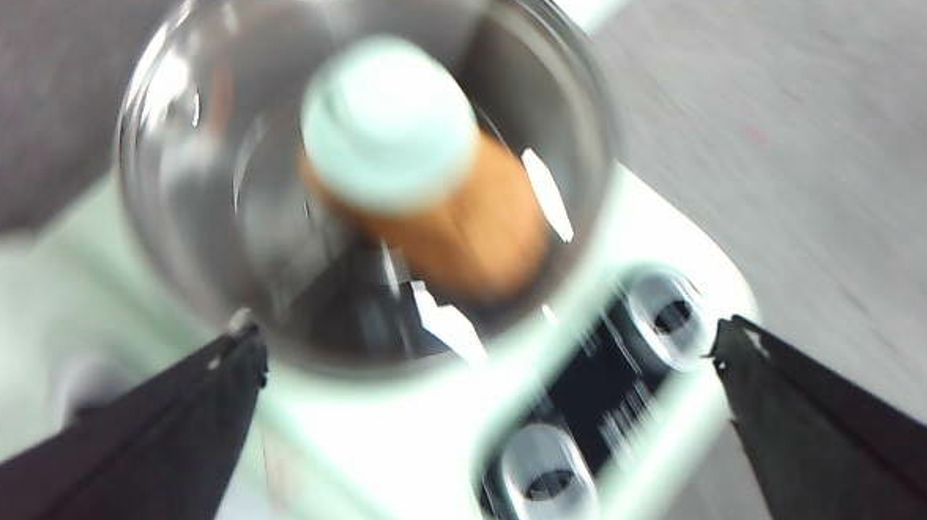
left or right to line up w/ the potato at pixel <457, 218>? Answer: Should be left.
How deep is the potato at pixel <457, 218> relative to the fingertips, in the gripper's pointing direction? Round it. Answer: Roughly 10 centimeters.
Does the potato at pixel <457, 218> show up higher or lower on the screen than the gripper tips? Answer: The potato at pixel <457, 218> is higher in the camera image.
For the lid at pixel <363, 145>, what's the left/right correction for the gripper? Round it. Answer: Something like 4 centimeters left.
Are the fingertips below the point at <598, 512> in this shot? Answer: No.
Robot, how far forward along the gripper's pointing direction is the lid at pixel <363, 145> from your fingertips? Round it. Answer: 8 centimeters along the approach axis.
